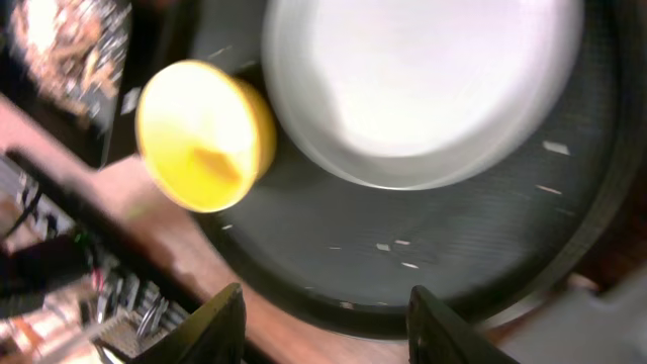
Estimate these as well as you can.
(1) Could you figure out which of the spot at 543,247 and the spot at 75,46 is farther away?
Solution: The spot at 75,46 is more distant.
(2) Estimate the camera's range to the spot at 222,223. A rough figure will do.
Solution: The camera is 34 cm from the spot at 222,223.
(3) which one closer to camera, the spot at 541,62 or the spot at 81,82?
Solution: The spot at 541,62, it seems.
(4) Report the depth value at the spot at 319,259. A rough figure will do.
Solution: Maybe 30 cm.
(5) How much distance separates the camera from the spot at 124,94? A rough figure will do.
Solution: 31 cm or so.
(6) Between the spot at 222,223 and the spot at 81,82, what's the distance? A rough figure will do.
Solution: Straight line: 23 cm.
